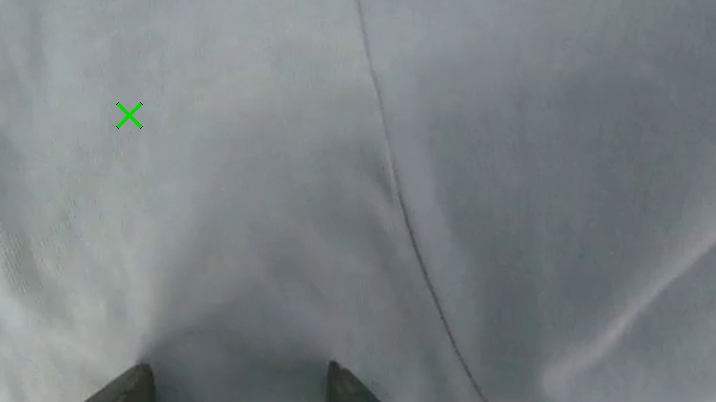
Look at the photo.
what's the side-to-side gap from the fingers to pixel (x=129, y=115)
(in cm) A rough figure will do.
2 centimetres left to line up with pixel (x=129, y=115).
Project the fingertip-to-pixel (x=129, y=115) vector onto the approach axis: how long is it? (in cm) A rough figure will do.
Still 3 centimetres.
